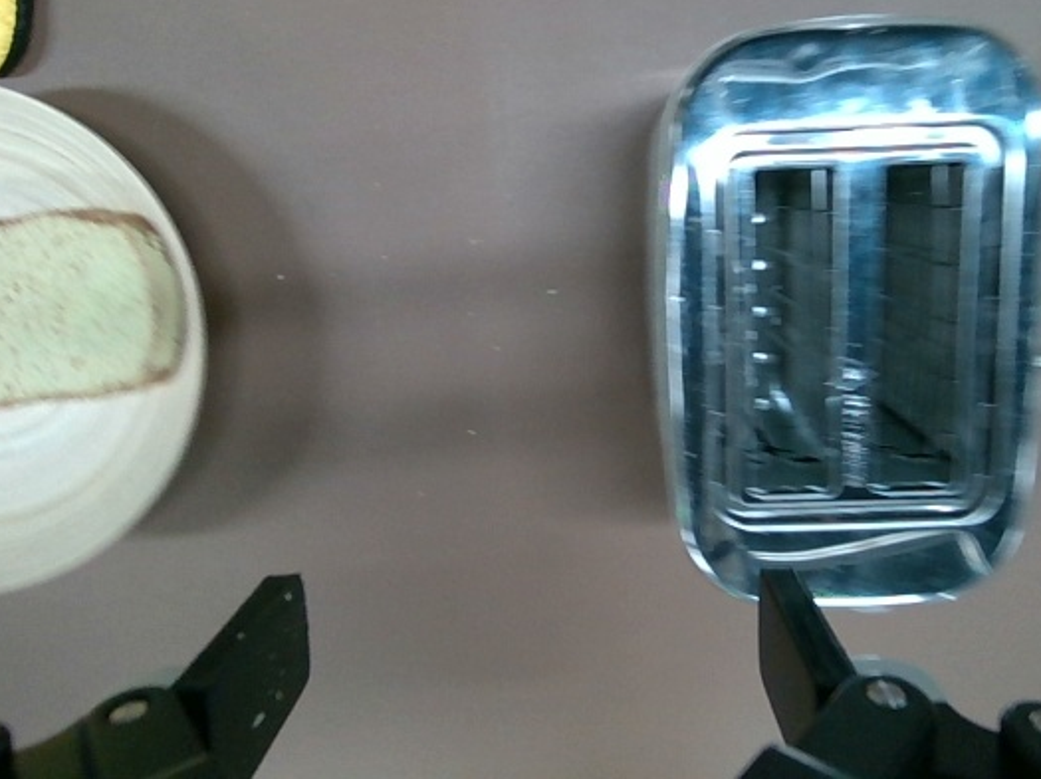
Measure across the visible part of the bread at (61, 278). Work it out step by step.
Actual size ≈ 12.3 cm
Opposite edges: (53, 213), (77, 398)
Size in the image = √((77 − 53)² + (398 − 213)²) = 187 px
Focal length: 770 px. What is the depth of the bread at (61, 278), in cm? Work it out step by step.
Depth = focal length × actual size ÷ size in the image = 770 × 12.3 ÷ 187 = 50.6 cm
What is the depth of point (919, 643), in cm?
52.5
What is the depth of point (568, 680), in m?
0.539
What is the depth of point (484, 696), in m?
0.543
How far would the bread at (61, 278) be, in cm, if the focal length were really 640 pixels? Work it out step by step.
Depth = focal length × actual size ÷ size in the image = 640 × 12.3 ÷ 187 = 42.1 cm
